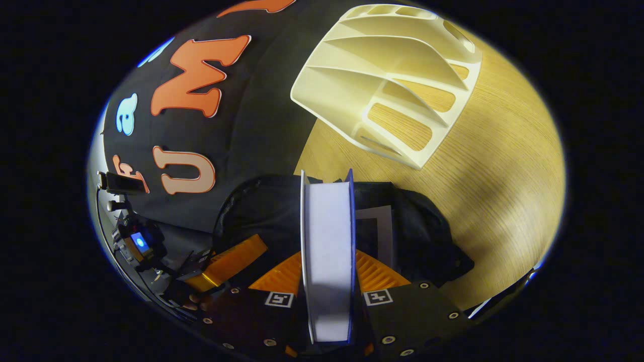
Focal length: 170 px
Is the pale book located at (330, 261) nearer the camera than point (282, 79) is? yes
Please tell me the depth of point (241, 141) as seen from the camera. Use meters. 0.524 m.
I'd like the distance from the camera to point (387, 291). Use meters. That's 0.062 m.
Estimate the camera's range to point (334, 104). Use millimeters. Maybe 314 mm.
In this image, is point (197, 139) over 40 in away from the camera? no
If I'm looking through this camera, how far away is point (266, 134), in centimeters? About 55.1 cm.
